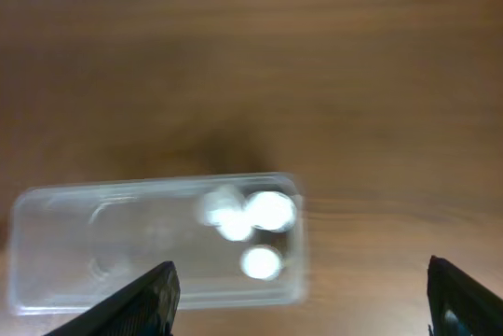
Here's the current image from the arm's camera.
Still short of the white cap @ column 261, row 264 after the jaws advance 8cm straight ahead? True or false?
true
how much left or right till im lined up with the white cap @ column 261, row 264
2.9cm left
On which side, left or right, of the fingers is the container @ column 95, row 233?
left
how far do I still have to push forward to be even with the container @ column 95, row 233
27.1cm
